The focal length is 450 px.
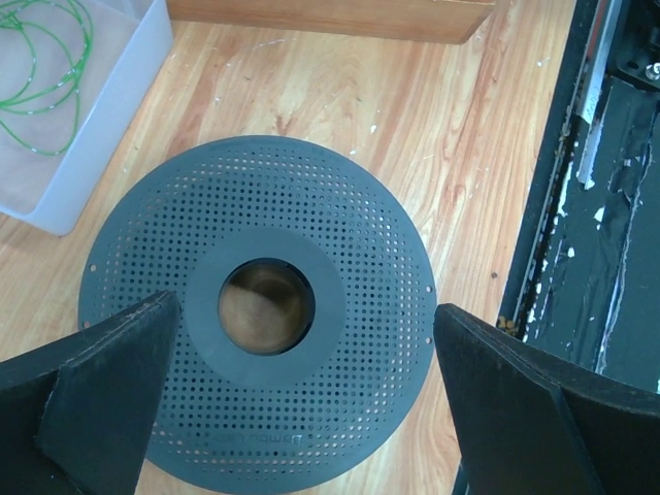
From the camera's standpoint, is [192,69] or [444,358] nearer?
[444,358]

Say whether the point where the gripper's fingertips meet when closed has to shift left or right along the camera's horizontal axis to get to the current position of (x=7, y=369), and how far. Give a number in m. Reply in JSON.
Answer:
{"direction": "left", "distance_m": 0.051}

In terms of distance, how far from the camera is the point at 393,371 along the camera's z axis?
256mm

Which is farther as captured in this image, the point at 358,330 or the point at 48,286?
the point at 48,286

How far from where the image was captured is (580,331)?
357 mm

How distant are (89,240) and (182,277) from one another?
0.332 ft

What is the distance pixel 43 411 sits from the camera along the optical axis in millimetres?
72

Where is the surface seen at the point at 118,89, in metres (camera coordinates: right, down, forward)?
(-0.134, -0.100, 0.273)

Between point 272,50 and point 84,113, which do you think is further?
point 272,50

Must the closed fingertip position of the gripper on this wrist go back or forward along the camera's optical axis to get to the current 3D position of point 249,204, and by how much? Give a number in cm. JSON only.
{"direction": "forward", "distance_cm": 10.5}

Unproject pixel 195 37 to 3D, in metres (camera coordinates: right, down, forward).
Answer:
(-0.102, -0.158, 0.331)

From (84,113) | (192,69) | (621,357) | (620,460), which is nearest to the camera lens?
(620,460)

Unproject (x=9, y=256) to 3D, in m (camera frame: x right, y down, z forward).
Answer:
(-0.212, 0.006, 0.281)

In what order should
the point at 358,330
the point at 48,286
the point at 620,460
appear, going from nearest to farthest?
the point at 620,460 < the point at 358,330 < the point at 48,286

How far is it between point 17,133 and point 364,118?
0.816ft

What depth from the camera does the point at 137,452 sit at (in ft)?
0.375

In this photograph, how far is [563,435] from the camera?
75mm

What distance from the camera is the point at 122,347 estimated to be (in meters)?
0.103

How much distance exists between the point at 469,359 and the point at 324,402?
0.474ft

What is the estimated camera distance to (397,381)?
0.254 m

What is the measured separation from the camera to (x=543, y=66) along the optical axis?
1.281ft

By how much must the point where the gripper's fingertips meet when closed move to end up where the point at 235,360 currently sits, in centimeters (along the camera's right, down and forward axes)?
(-4.3, 4.1, 8.9)

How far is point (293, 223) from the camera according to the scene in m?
0.257

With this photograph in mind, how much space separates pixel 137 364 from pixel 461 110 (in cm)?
33.0

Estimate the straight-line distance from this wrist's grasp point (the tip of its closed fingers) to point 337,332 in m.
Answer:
0.108

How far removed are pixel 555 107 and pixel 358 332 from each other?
0.909ft

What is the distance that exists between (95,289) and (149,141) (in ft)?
0.421
